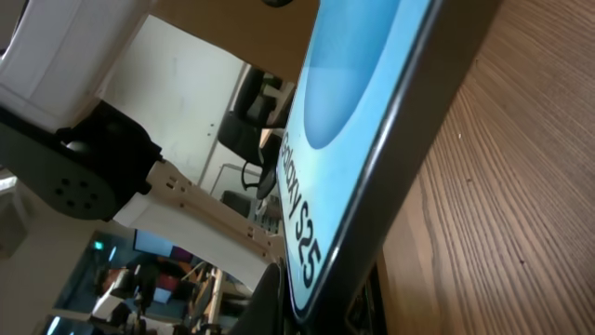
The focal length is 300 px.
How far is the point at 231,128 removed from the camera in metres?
2.991

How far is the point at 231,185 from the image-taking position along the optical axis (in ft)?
11.771

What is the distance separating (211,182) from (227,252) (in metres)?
3.363

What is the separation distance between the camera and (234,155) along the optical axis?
136.59 inches

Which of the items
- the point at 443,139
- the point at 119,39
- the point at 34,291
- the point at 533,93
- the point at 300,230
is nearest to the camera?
the point at 300,230

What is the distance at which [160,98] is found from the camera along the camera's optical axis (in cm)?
314.7

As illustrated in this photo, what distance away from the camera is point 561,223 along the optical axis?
252 mm

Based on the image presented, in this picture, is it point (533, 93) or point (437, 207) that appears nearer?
point (533, 93)

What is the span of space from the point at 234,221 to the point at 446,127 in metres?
0.310

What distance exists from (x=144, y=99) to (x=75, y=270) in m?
2.255

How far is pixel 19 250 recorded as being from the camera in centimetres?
341.9

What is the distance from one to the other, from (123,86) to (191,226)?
131.19 inches

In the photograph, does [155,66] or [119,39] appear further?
[155,66]

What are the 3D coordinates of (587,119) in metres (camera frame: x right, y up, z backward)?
(0.255, 0.041, -0.261)

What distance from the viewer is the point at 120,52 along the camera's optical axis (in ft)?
0.715

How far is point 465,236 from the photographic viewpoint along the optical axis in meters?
0.333

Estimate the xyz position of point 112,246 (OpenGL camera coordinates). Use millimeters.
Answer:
(-2293, -1004, -3775)

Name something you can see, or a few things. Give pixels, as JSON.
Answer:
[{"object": "phone", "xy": [344, 140]}]
